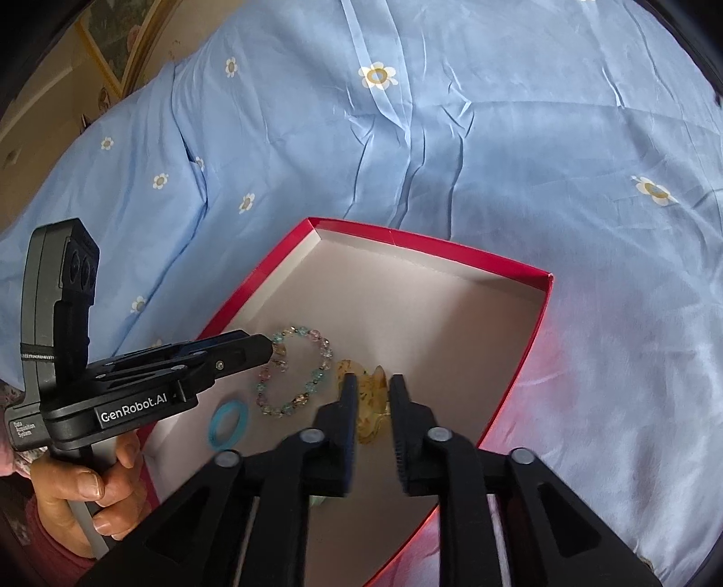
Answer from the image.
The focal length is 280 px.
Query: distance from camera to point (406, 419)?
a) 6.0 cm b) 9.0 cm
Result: b
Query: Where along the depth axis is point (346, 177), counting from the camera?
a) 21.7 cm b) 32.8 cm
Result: b
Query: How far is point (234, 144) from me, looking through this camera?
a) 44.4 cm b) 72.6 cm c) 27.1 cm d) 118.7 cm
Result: a
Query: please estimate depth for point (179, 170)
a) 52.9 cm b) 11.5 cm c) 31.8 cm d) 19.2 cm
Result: a
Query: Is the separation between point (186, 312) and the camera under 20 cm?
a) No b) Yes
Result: a
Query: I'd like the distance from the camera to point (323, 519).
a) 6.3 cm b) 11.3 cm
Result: b
